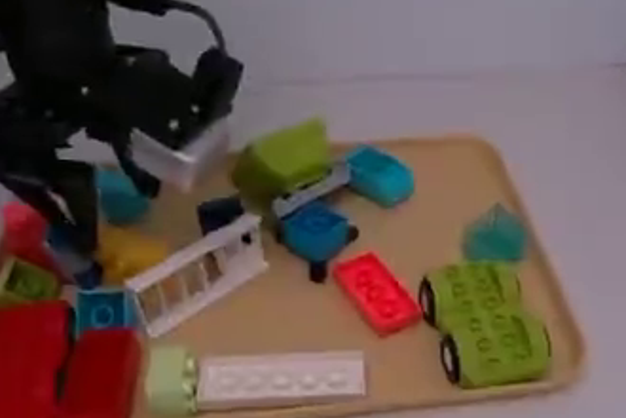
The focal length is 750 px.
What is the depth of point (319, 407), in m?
0.424
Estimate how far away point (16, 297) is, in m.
0.464
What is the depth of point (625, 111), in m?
0.684
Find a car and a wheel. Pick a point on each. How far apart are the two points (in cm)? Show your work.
Car: pixel (456, 289), depth ≈ 47.3 cm
Wheel: pixel (448, 352), depth ≈ 44.6 cm
Offset in the image plane ≈ 3.8 cm
Depth offset = 47.3 - 44.6 = 2.7 cm
Straight-line distance = √(offset in the image plane² + depth offset²) = √(3.8² + 2.7²) = 4.7 cm
